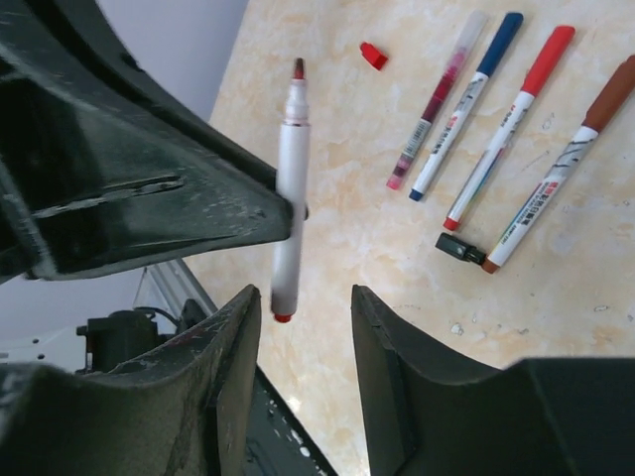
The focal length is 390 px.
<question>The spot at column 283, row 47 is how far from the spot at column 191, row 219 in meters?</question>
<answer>0.435</answer>
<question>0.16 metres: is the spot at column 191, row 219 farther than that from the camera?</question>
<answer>no</answer>
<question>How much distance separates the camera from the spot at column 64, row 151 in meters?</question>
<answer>0.121</answer>
